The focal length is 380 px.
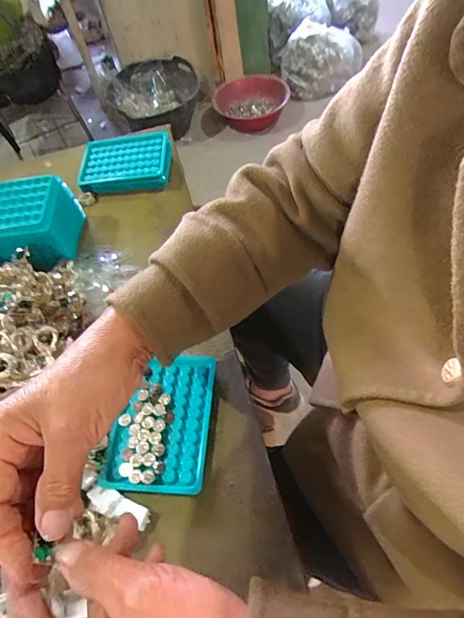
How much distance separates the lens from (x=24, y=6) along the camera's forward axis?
1.307 meters

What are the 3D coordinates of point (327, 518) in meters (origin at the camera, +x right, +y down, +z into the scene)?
(0.106, 0.231, 0.423)

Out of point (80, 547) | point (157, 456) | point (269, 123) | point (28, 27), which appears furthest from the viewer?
point (269, 123)

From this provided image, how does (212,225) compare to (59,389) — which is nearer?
(59,389)

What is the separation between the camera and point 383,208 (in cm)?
21.4

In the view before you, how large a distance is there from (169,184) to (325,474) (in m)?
0.434

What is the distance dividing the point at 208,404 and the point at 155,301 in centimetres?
16.1

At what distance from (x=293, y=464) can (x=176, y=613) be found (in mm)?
292

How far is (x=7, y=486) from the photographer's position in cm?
21.1

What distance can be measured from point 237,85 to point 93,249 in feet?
5.475

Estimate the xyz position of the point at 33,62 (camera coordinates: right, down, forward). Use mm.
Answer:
(-763, -953, 1491)

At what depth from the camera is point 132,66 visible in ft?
5.759

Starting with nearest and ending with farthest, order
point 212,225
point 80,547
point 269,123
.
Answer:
1. point 80,547
2. point 212,225
3. point 269,123

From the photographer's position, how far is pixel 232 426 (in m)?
0.371

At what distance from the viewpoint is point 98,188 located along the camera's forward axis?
0.560m

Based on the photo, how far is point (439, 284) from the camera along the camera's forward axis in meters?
0.208

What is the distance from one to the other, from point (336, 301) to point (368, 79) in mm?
152

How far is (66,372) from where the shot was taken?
0.229 m

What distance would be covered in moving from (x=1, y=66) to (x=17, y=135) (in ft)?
1.839

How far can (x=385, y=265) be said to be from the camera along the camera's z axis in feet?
0.742

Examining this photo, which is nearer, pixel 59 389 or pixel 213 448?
pixel 59 389

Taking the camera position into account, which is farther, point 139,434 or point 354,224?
point 139,434

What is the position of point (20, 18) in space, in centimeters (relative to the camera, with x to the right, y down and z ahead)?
(-73.2, -101.0, 134.1)
